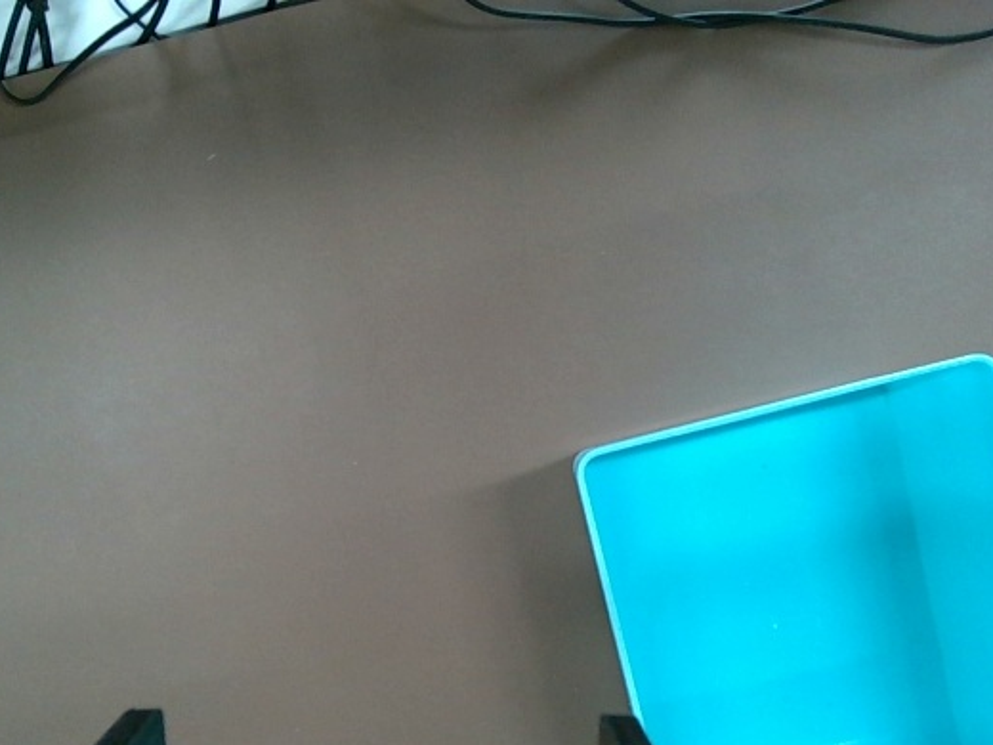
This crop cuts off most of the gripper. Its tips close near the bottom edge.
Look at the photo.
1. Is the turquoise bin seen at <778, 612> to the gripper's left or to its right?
right
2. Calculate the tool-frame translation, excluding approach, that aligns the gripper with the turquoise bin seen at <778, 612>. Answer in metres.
right: 0.26 metres, down: 0.09 metres
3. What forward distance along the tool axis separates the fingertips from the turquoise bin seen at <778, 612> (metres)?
about 0.35 metres
